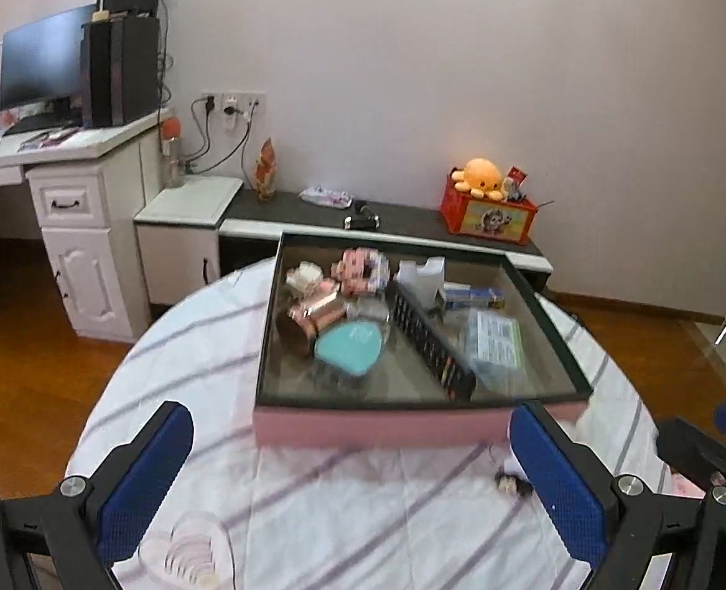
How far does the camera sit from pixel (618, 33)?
107.0 cm

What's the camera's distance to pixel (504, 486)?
26.7 cm

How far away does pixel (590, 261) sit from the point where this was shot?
174.3 cm

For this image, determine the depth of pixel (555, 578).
19.6 cm

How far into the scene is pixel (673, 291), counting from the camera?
190.8 cm

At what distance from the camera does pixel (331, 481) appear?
25.4 cm

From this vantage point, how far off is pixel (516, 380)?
32.9 cm

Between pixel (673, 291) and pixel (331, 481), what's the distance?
265.2 cm

